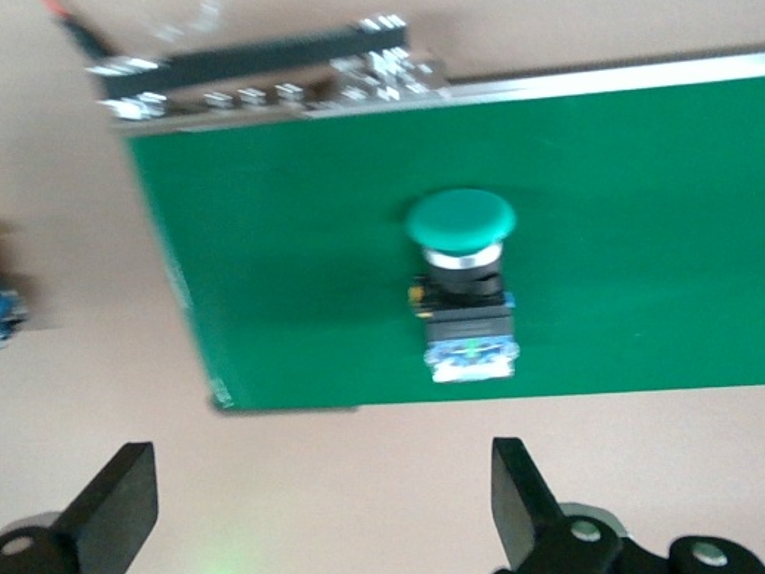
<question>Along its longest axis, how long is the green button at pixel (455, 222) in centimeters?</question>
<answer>4.2</answer>
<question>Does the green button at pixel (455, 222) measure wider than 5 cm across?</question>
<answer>no</answer>
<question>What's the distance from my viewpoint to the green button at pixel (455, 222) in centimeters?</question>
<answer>22.0</answer>
